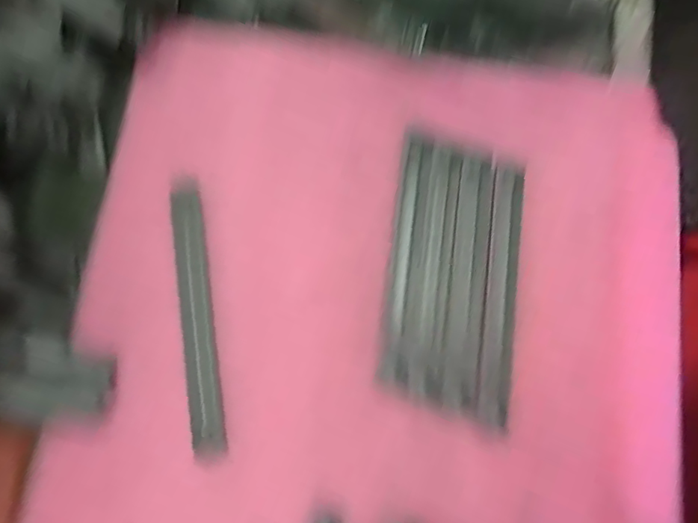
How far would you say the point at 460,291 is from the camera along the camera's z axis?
0.994ft

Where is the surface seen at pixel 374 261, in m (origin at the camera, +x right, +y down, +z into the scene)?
(0.015, 0.000, 0.324)

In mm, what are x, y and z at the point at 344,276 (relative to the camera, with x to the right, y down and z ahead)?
(-3, 8, 322)

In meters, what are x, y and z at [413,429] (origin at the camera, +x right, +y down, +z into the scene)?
(0.034, 0.088, 0.289)

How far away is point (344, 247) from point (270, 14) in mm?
148

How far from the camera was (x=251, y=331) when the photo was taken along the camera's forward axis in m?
0.305

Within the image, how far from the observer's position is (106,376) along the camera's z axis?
0.939 feet

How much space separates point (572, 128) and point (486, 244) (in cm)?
8.3

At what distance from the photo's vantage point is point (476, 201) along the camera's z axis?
1.024ft

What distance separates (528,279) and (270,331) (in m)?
0.145

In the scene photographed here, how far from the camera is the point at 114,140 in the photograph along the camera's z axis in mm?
322

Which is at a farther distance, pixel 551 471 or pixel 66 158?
pixel 66 158

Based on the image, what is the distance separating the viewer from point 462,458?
27.9 cm

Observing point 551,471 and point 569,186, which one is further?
point 569,186

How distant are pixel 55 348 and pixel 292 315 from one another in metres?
0.122

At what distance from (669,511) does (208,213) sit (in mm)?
275

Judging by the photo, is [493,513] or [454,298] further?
[454,298]

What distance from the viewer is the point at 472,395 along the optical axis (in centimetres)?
28.4

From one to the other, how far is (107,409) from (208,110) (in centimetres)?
17.3

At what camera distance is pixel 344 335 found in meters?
0.313

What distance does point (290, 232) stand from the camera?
12.67 inches
